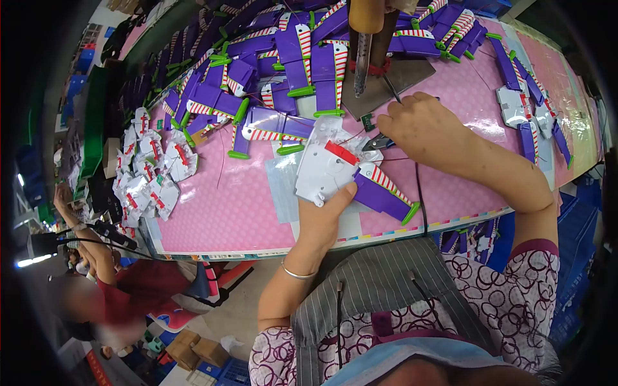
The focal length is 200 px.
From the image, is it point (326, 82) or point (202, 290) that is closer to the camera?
point (326, 82)

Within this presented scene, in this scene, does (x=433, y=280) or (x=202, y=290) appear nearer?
(x=433, y=280)

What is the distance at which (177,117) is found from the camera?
0.991 ft

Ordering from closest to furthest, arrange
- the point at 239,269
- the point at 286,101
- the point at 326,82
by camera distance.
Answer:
the point at 326,82 < the point at 286,101 < the point at 239,269

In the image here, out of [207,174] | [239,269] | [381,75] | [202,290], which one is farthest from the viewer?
[239,269]

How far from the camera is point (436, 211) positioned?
0.277 meters

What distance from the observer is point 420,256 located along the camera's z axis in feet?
0.797

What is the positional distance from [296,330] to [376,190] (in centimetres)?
21.6

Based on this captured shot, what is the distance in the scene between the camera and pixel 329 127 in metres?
0.233

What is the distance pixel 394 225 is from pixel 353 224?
0.221 feet

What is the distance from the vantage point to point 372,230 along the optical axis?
0.309m

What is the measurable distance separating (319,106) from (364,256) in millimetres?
232

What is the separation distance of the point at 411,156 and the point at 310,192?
0.131 metres

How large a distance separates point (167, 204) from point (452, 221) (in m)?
0.598

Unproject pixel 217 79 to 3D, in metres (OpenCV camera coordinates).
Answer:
(-0.166, -0.201, 0.262)

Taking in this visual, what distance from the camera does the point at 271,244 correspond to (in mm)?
354

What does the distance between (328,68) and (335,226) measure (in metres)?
0.224

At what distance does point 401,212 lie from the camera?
0.282 meters

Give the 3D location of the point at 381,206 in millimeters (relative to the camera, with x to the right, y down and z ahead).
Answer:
(94, 12, 271)

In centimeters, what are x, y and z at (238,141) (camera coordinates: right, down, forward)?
(-13.3, -9.7, 31.5)

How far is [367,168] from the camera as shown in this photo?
24.7cm

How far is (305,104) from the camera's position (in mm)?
287
